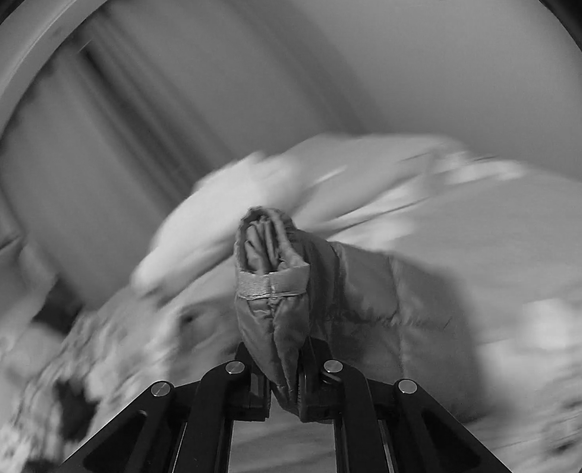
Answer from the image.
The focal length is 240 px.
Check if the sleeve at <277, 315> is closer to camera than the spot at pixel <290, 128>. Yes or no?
Yes.

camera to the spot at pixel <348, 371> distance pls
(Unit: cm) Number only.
7.2

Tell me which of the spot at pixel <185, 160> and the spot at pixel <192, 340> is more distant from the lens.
spot at pixel <185, 160>

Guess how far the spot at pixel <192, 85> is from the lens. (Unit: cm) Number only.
100.9

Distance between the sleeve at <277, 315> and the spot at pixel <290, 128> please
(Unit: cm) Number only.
128.3

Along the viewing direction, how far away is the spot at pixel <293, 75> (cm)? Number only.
111.4

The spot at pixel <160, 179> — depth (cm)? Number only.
111.9

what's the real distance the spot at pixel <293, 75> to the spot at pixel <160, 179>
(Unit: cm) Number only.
90.6

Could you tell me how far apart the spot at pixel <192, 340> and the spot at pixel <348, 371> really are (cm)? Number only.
46.9

